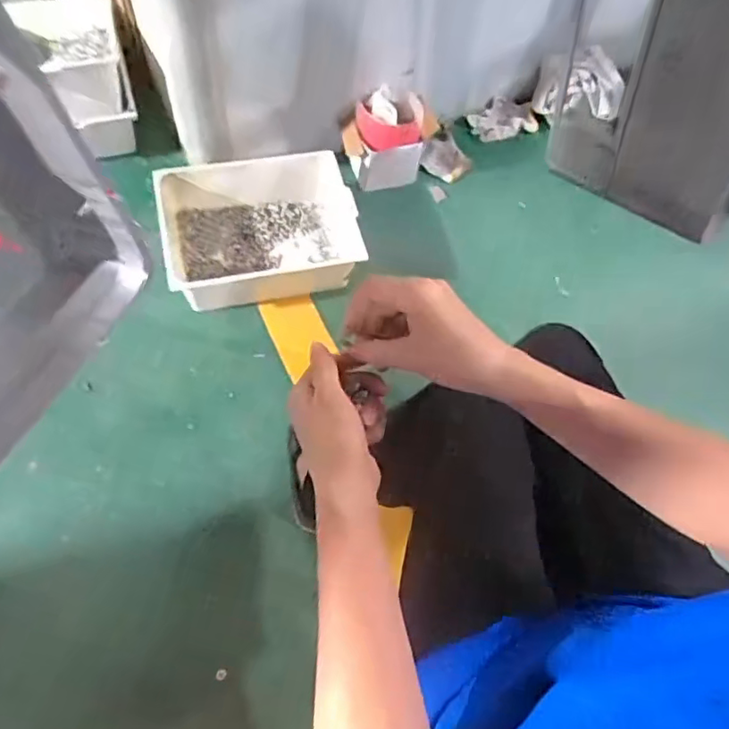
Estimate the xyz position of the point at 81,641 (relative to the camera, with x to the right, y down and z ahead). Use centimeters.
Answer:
(-37.5, 36.8, 78.2)

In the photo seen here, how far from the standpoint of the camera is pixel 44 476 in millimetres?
936

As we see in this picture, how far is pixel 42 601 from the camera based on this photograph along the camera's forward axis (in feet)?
2.69

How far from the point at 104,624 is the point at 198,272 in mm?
643

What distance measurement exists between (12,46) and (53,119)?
4.4 centimetres

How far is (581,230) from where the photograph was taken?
1.47m

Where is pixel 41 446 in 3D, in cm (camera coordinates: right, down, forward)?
(-51.9, 13.1, 94.6)

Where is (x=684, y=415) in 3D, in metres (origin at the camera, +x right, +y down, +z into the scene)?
(0.942, 0.151, 1.731)

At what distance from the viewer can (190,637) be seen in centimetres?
83.7

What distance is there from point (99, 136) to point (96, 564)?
836 millimetres

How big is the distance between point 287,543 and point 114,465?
0.31 meters

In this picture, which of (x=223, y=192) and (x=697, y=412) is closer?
(x=223, y=192)

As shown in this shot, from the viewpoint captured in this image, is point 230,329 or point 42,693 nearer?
point 42,693

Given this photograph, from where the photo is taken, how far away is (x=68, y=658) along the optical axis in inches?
30.23

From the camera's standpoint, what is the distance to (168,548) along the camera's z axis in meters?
0.87

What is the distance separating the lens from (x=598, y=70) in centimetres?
137.0

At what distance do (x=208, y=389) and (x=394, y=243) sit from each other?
60.5 cm

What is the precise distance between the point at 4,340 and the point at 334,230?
0.75m

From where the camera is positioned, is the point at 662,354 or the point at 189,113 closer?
the point at 189,113

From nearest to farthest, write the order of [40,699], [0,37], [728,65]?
1. [0,37]
2. [728,65]
3. [40,699]

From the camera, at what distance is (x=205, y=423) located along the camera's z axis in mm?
1002

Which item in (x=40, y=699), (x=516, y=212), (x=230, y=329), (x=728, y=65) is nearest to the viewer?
(x=728, y=65)

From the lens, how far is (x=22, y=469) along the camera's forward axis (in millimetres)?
934
